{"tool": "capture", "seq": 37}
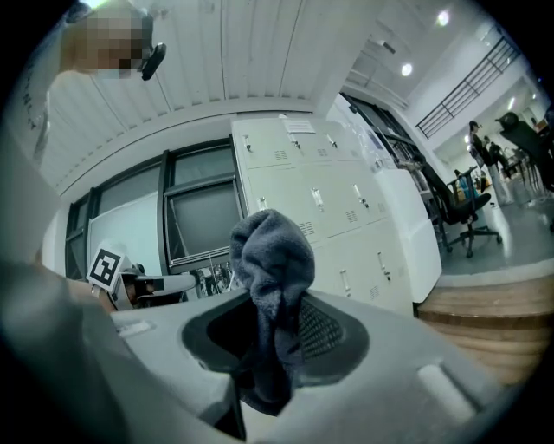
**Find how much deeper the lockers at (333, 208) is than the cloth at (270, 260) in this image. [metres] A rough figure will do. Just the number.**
0.60

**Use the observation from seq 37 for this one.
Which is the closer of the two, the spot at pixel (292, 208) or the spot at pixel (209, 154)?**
spot at pixel (292, 208)

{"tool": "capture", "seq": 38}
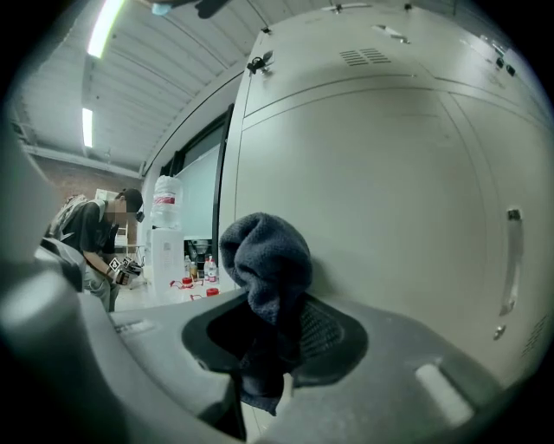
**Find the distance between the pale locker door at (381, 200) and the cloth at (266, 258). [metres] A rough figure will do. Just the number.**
0.10

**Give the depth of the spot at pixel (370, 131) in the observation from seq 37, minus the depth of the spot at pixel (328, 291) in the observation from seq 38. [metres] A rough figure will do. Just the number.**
1.81

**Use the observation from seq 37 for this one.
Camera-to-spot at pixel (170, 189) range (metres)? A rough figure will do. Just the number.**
1.24

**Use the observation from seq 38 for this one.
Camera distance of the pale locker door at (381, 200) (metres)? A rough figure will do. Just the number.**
0.09

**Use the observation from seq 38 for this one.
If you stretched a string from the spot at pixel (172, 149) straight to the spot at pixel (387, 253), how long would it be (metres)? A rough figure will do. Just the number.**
3.56

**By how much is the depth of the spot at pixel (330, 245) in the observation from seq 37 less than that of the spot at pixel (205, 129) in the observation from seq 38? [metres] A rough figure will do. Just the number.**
1.20

